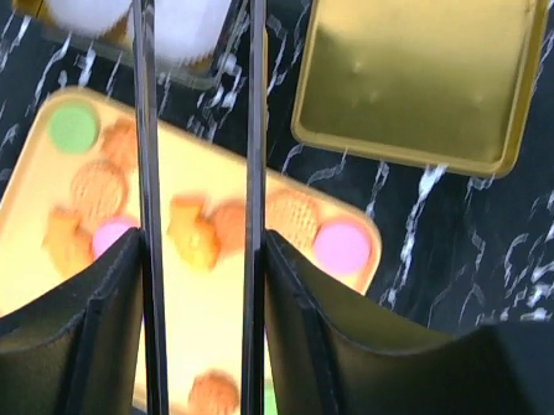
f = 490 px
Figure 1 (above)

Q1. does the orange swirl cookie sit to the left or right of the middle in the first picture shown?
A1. Left.

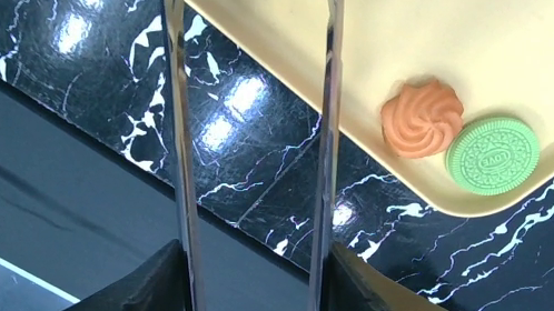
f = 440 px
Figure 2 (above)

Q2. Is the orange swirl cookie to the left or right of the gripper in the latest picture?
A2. Right.

